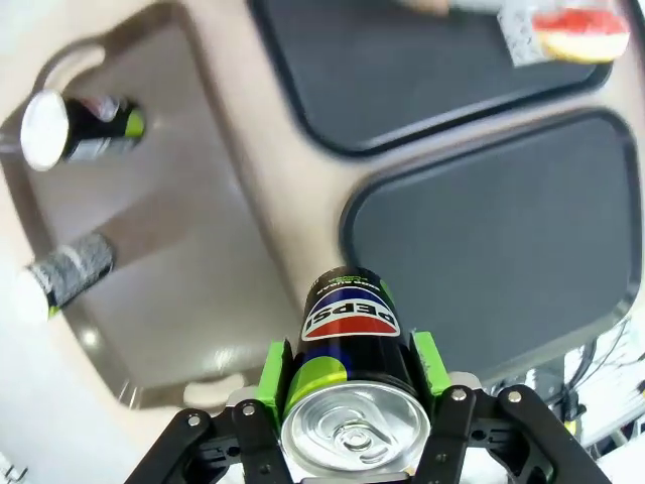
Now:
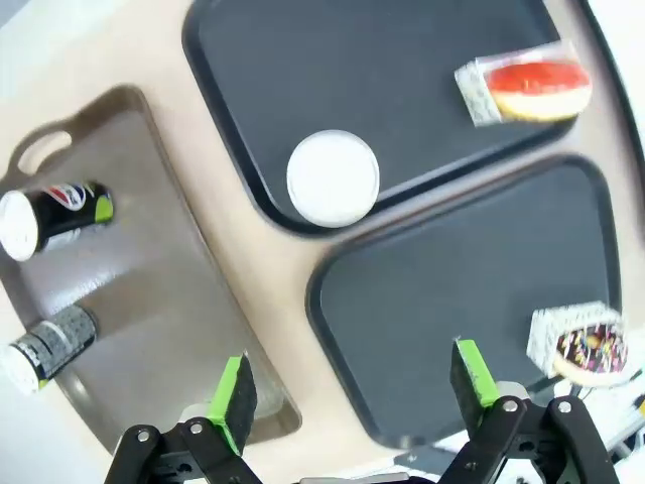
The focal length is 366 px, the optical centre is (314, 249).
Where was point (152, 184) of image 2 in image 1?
[186, 102]
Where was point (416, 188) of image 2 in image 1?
[453, 122]
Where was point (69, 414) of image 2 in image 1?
[76, 353]
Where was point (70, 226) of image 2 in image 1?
[99, 136]
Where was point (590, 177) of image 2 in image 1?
[618, 133]
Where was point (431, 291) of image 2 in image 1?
[464, 229]
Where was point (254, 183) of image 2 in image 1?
[293, 103]
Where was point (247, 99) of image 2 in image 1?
[290, 22]
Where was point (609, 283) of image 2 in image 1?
[632, 244]
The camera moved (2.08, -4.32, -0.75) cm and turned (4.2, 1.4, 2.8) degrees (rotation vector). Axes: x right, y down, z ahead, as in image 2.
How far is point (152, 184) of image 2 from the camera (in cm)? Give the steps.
Same point in image 1: (186, 102)
Lens distortion: too large to triangulate
Estimated depth ≈ 30.9 cm
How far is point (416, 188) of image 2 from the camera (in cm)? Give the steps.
Same point in image 1: (453, 122)
Lens distortion: too large to triangulate
Estimated depth ≈ 32.2 cm
